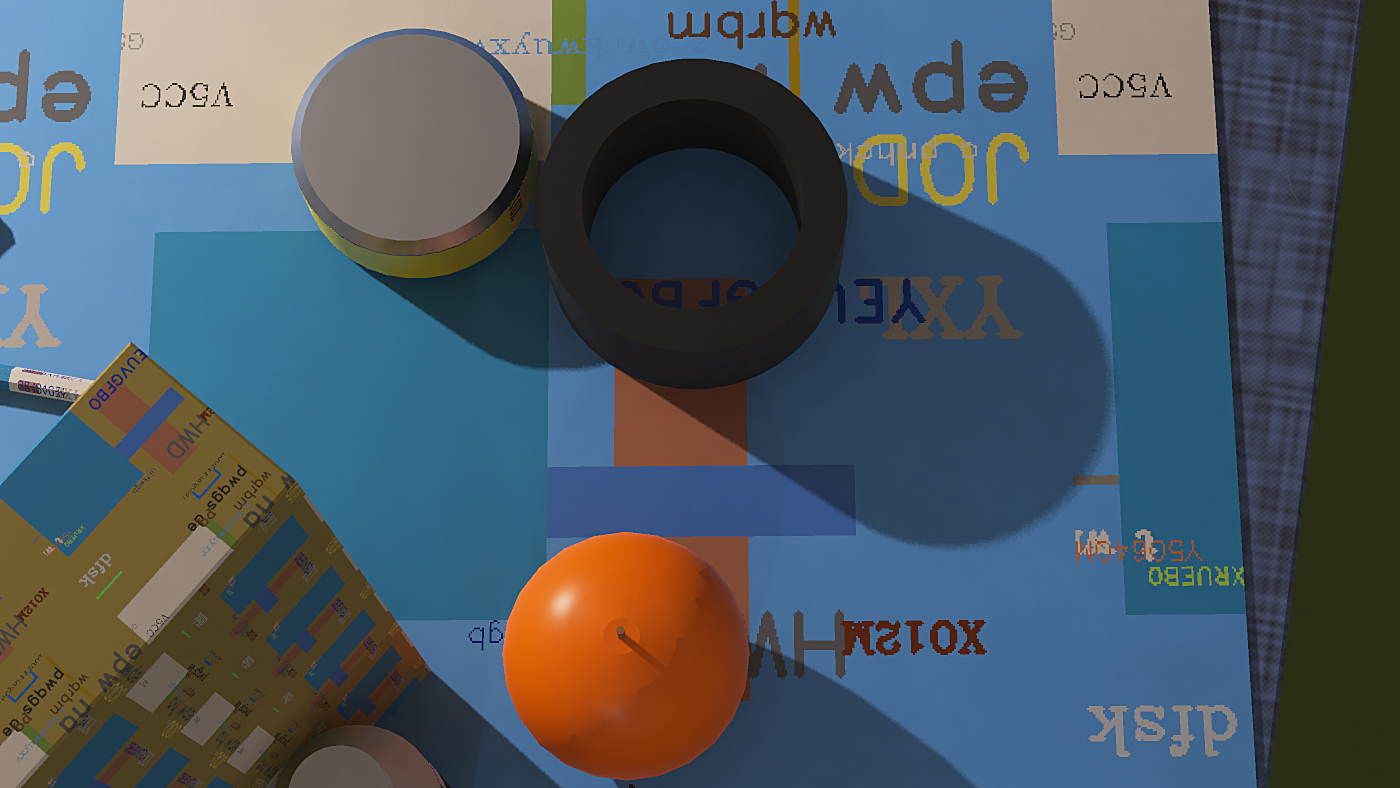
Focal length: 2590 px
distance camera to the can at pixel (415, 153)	0.906 meters
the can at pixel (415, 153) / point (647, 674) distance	0.210 meters
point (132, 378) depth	0.625 meters
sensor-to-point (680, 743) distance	0.831 meters
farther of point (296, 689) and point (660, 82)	point (660, 82)
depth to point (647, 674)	0.819 meters
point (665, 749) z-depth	0.830 meters
